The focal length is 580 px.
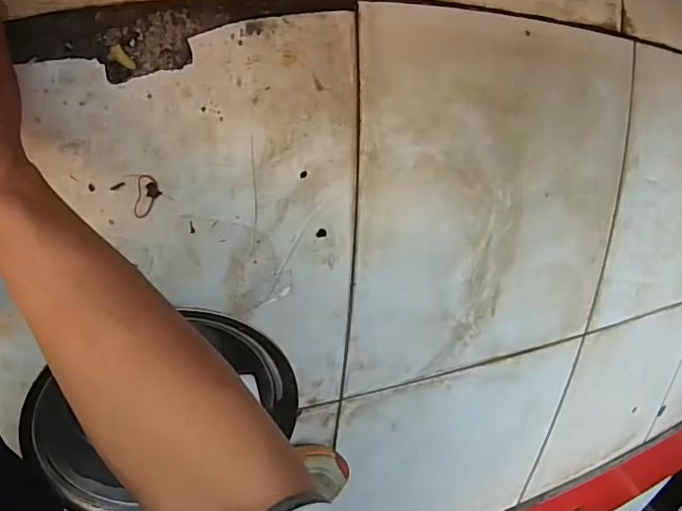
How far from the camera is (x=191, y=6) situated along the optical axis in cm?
41.2

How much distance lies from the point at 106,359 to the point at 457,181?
41.3 centimetres

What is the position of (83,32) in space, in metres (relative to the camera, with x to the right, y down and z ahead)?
(-0.178, -0.172, 0.378)

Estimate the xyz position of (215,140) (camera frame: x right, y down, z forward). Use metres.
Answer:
(-0.096, -0.092, 0.447)

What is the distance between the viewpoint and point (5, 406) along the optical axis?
445mm

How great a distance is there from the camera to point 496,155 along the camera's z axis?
582 mm

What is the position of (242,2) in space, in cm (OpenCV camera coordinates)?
(-6.5, -20.3, 43.0)

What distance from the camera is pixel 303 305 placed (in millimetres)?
546

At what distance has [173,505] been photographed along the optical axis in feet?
0.821

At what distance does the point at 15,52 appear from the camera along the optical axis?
0.357 meters

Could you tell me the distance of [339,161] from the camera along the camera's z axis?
504mm

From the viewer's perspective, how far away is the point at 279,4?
443 millimetres

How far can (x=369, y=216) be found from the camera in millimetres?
541
